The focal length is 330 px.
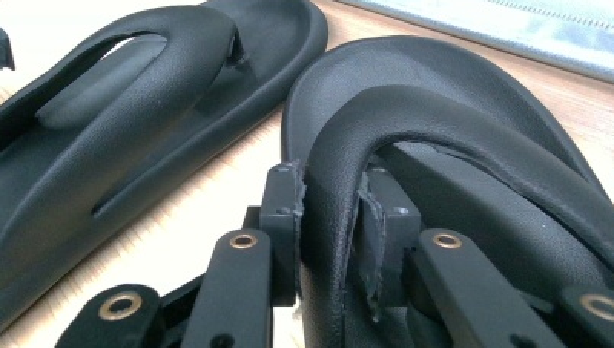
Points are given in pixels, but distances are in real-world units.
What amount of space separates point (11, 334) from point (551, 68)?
0.967 feet

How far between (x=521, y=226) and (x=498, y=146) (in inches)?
0.98

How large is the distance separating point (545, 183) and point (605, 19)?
0.416 feet

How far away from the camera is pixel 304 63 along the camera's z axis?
179mm

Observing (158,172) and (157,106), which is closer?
(157,106)

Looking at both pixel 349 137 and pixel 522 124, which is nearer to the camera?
pixel 349 137

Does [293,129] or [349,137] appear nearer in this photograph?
[349,137]

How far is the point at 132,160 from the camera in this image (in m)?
0.146

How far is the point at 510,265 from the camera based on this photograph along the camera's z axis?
10.1cm

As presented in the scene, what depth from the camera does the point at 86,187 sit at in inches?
5.47

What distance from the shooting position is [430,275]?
0.208 ft

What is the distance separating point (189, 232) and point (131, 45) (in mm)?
128

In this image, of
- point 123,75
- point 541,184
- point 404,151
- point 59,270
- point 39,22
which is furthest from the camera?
point 39,22

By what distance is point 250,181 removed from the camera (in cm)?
17.1

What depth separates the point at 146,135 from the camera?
14.2 cm

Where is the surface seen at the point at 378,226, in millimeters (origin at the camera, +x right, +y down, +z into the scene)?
(16, 12, 77)

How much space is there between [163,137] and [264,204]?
0.093m

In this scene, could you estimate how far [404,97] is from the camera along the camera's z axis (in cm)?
10.9

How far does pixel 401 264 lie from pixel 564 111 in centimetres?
13.0

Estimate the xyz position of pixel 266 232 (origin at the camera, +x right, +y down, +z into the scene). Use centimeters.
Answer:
(-0.9, 1.3, 7.6)

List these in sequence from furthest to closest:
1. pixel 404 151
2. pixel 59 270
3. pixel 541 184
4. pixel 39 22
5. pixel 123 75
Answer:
pixel 39 22 → pixel 123 75 → pixel 59 270 → pixel 404 151 → pixel 541 184

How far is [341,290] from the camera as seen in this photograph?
84mm

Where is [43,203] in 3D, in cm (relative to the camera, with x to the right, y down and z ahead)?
(-10.7, 1.2, 13.2)
